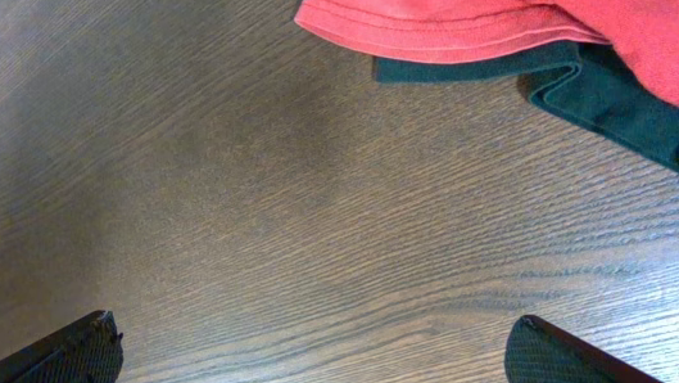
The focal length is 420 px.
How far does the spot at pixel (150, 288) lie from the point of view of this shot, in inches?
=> roughly 11.3 inches
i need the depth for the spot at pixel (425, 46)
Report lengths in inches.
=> roughly 8.3 inches
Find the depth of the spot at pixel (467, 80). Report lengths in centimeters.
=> roughly 21.2 centimeters
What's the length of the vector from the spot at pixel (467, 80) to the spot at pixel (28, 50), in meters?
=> roughly 0.335 meters
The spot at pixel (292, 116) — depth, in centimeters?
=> roughly 24.5 centimeters
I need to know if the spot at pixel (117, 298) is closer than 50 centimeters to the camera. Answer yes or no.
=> yes
